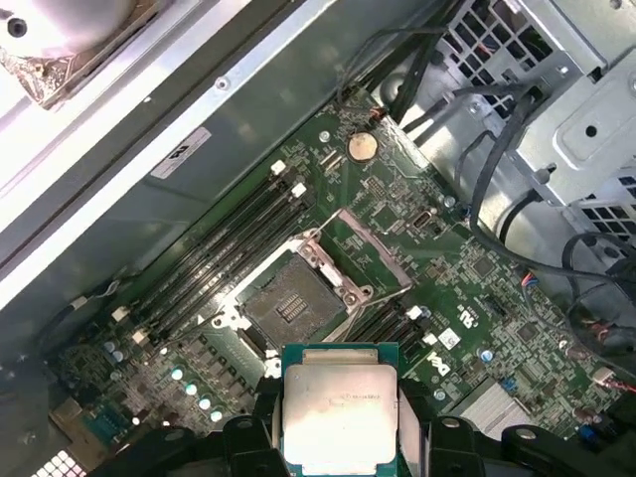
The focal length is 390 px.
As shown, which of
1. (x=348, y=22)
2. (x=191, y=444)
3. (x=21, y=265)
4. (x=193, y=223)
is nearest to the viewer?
(x=191, y=444)

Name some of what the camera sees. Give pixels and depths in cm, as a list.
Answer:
- cpu (340, 418): 14.1 cm
- empty motherboard socket (290, 303): 28.3 cm

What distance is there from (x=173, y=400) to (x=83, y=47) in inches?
10.70

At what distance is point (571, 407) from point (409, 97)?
0.854ft

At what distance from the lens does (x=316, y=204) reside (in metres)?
0.283

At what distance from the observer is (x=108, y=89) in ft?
0.986

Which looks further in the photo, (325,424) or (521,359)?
(521,359)

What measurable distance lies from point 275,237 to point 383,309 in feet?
0.304

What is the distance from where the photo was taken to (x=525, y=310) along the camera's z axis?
287mm

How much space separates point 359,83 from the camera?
281mm

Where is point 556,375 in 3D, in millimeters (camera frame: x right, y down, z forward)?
(177, 98, 289)

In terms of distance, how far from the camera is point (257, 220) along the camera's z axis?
0.924 feet

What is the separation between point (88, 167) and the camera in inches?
5.16

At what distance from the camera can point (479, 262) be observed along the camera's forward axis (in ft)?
0.937

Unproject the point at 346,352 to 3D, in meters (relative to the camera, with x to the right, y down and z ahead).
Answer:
(0.011, 0.041, 0.149)

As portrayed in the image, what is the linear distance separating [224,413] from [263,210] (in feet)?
0.496

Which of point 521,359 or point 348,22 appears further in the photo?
point 521,359

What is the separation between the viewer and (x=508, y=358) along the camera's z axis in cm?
28.8
